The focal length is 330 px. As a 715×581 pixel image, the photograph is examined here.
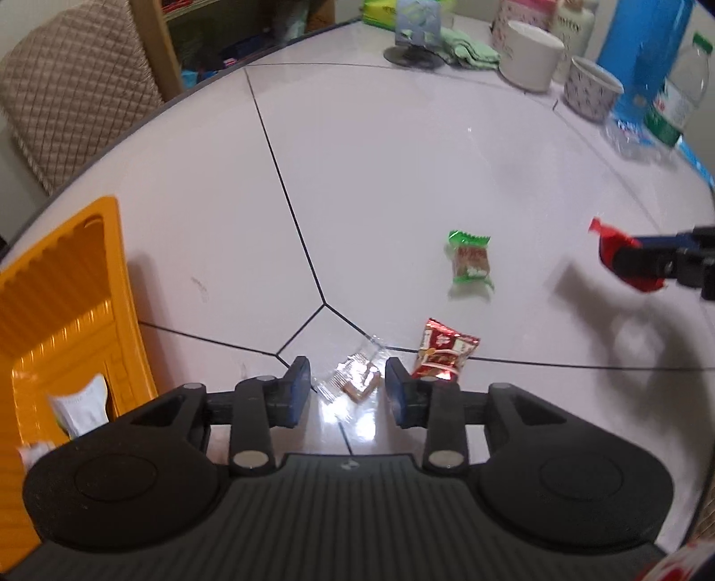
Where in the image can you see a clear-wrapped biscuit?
(355,380)

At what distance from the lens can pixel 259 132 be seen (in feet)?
0.983

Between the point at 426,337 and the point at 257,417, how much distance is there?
0.425 feet

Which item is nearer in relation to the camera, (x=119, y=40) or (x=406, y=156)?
(x=406, y=156)

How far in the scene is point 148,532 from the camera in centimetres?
3.4

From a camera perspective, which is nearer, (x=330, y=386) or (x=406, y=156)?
(x=330, y=386)

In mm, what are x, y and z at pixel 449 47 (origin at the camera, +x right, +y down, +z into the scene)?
(139, -326, 362)

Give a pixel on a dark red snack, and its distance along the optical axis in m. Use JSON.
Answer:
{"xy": [445, 351], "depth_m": 0.176}

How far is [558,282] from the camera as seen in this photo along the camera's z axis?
21.7cm

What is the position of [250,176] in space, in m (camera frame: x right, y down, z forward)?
(-0.085, -0.091, 0.267)

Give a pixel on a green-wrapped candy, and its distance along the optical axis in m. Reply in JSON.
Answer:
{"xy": [469, 264], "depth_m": 0.205}

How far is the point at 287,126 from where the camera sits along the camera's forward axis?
0.302 m

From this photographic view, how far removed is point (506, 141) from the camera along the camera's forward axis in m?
0.296

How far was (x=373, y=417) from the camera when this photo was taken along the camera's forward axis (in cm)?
17.6

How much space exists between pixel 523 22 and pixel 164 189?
0.543m

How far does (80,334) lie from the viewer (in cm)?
19.2

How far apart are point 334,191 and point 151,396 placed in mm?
198

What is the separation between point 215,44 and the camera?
94.5cm

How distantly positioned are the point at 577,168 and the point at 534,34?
0.748 ft

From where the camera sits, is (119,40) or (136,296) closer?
(136,296)

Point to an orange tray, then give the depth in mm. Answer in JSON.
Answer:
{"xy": [67, 313], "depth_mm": 189}

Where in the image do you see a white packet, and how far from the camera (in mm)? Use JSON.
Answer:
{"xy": [83, 409], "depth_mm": 150}
